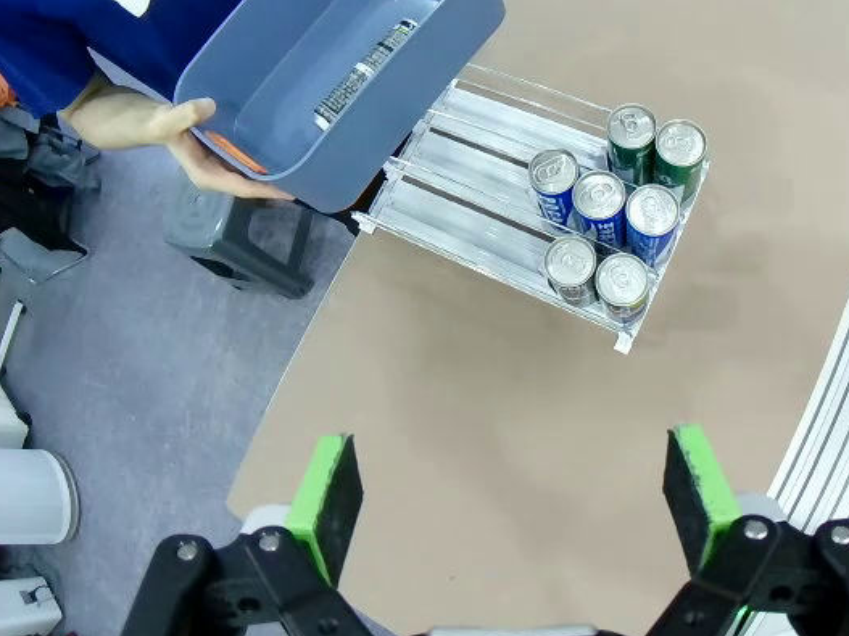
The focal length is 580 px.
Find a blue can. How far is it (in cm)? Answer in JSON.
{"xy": [598, 195], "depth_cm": 55.1}
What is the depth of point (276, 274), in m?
1.587
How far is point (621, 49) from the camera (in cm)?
74.5
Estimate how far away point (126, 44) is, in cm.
50.2
